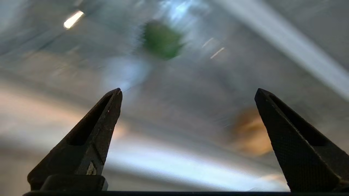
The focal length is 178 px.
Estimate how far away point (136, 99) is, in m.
0.20
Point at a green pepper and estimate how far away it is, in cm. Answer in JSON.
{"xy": [161, 40], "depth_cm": 16.7}
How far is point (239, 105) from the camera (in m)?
0.24
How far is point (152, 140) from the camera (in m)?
0.22
